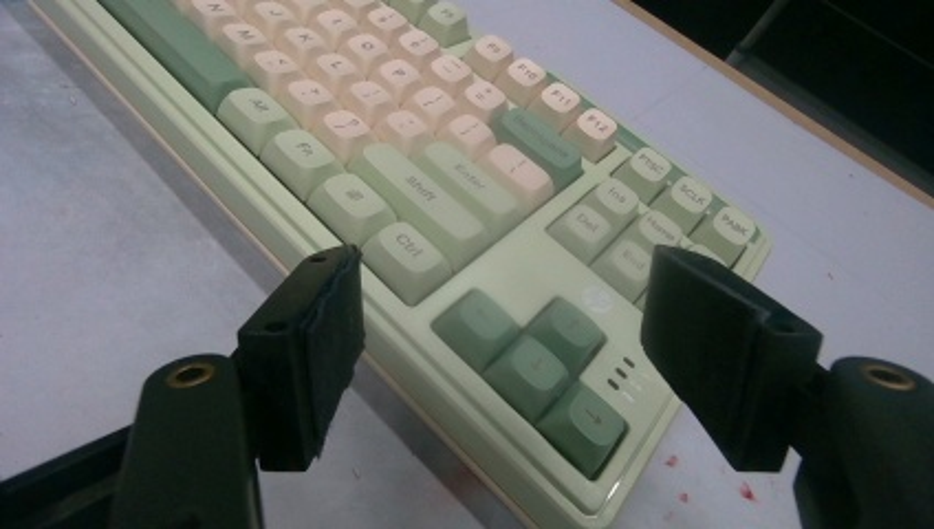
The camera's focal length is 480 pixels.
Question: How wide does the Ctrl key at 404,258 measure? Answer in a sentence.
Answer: I'd estimate 2.2 centimetres.

